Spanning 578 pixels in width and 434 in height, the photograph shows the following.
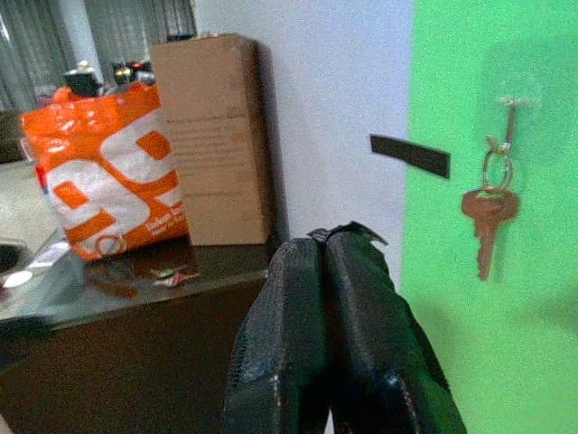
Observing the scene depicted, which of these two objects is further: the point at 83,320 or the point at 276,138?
the point at 276,138

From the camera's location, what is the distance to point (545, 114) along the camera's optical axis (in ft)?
0.54

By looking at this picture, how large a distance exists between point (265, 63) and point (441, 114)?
0.54m

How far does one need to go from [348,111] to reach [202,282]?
1.377 feet

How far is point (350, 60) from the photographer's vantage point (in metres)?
0.35

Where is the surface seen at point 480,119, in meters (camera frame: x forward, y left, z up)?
(0.202, -0.108, 0.052)

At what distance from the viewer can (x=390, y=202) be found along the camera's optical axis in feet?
1.07

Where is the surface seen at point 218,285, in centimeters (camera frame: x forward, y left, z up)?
(64.7, 12.2, -12.8)

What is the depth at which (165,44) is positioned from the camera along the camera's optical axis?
2.101 ft

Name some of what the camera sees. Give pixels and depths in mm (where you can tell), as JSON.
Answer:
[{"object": "orange-and-white bag", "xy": [103, 181], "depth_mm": 735}, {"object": "small hook", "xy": [510, 107], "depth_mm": 182}, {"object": "cardboard box", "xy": [211, 135], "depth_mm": 686}, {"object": "green wall panel", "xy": [505, 344]}, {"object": "brown key", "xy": [489, 218], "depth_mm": 201}]

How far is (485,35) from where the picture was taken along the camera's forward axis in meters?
0.19

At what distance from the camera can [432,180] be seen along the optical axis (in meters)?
0.26

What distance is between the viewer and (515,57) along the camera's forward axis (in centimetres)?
17.5

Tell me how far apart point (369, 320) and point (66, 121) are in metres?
0.80

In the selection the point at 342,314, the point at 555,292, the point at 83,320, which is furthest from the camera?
the point at 83,320

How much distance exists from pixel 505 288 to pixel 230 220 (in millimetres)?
586

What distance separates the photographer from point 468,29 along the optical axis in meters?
0.20

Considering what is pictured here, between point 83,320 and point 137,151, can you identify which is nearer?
point 83,320
